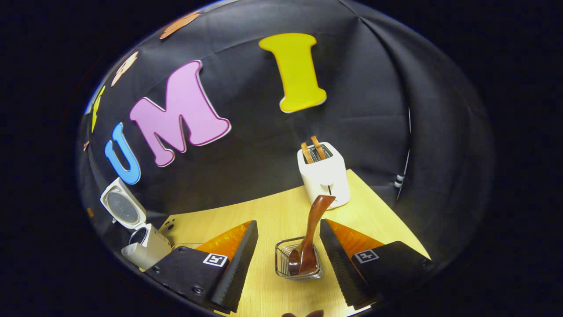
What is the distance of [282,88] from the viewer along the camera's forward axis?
1.203 feet

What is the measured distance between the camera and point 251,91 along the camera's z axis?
0.351 metres

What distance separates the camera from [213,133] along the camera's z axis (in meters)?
0.381

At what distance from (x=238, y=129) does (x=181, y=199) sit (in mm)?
503

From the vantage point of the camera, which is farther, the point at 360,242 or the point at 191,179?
the point at 191,179

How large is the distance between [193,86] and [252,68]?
0.589ft

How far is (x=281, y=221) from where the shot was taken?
42.3cm

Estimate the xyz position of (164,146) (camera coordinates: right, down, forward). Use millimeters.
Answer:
(-402, -63, 356)

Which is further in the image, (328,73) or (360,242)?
(328,73)

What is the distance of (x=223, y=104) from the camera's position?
351 mm

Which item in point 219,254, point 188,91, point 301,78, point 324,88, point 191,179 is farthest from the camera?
point 191,179

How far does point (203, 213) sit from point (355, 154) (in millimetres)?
765

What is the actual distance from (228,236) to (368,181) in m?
0.637

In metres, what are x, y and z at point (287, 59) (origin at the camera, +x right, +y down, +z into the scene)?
(0.015, -0.341, 0.304)

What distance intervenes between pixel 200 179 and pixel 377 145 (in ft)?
2.355

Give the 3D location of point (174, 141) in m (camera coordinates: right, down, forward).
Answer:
(-0.350, -0.080, 0.357)

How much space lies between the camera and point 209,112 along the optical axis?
0.345 metres

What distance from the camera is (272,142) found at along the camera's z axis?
46.9 centimetres

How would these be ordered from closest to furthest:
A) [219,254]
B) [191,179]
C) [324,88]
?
[219,254] < [324,88] < [191,179]

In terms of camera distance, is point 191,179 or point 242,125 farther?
point 191,179

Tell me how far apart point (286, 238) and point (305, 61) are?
0.594 metres

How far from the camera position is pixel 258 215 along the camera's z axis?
0.486 meters

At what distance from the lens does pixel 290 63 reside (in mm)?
315
